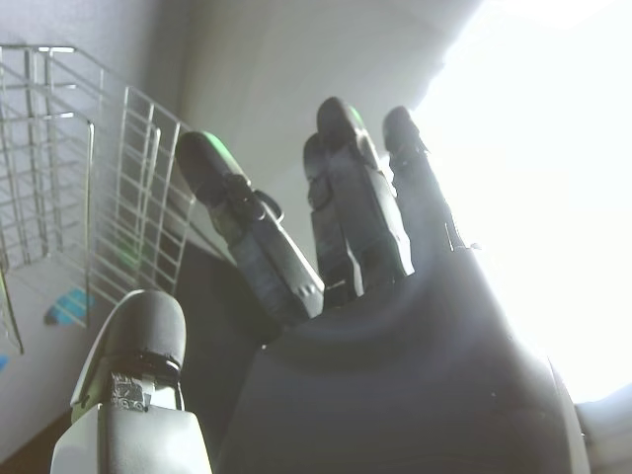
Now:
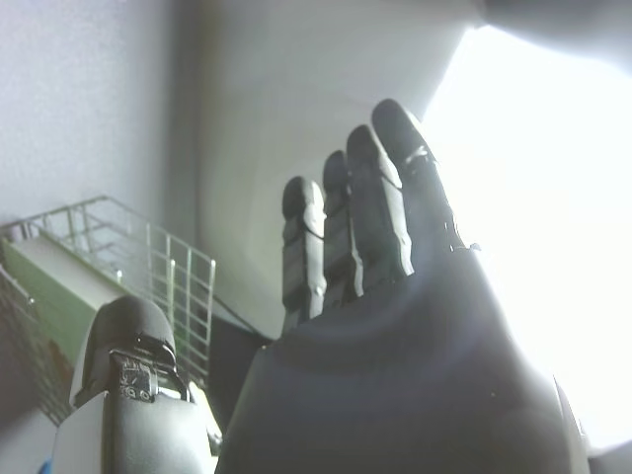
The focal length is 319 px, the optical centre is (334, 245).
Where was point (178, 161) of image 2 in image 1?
[167, 32]
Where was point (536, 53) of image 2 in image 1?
out of view
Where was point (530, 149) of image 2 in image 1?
[561, 94]
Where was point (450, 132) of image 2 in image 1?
[484, 59]
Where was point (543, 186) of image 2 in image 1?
[562, 137]
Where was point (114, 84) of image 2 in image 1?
out of view
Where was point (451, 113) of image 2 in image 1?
[491, 35]
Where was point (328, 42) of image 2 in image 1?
out of view
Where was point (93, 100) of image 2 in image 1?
out of view
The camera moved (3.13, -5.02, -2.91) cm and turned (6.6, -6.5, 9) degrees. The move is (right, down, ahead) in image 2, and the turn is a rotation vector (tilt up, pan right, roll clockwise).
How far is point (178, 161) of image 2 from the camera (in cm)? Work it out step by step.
Same point in image 1: (167, 32)
Lens distortion: small
With the camera's turn undone = (167, 32) rotated by (-6.6, 6.5, -9) degrees = (194, 113)
Parallax in y = 113 - 161 = -48 px
Pixels from centre = 113 - 245 = -132 px
Depth = (focal length * move down - pixels from centre * move ahead) / parallax = (319 * (-5.02) - (-132) * (-2.91)) / (-48) = (-1601.38 - 384.12) / (-48) = -1985.5 / (-48) = 41.4 cm
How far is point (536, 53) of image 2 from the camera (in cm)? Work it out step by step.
Same point in image 1: out of view, so can't triangulate
Depth by eye ≈ 29.3 cm
